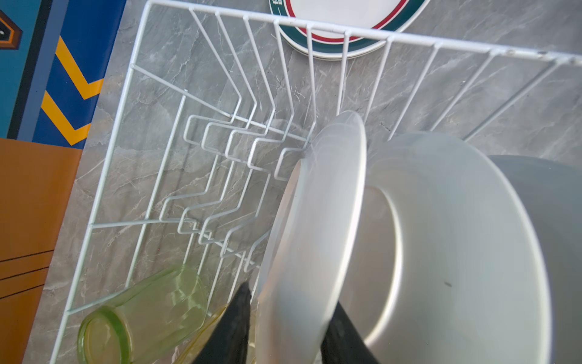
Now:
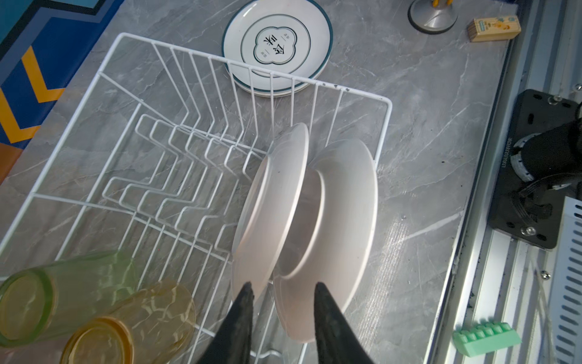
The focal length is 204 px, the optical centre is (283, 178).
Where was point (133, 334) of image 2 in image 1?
out of view
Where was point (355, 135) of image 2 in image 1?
[481, 106]
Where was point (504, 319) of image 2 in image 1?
out of view
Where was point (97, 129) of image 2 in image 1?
[140, 124]
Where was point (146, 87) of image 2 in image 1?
[181, 66]
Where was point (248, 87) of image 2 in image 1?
[305, 50]
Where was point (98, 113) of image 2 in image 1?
[138, 105]
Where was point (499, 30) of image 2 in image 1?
out of view
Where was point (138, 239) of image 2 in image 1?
[198, 246]
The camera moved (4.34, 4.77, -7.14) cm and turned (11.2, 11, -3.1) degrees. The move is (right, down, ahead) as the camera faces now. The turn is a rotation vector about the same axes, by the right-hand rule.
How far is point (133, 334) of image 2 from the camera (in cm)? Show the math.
Same point in image 1: out of view, so can't triangulate
Estimated depth ≈ 18.1 cm
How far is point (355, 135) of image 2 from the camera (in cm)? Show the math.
Same point in image 1: (481, 106)
Lens distortion: small
With the camera's turn undone = (481, 106) rotated by (-11.2, -11, 3.1) degrees = (412, 163)
Parallax in x = 412 − 355 = 57 px
Pixels from centre = 412 − 283 = 129 px
Depth = (focal length × move right − pixels from centre × move ahead) ÷ parallax = (204 × 4.34 − 129 × (-7.14)) ÷ 57 = (885.36 − (-921.06)) ÷ 57 = 1806.42 ÷ 57 = 31.7 cm
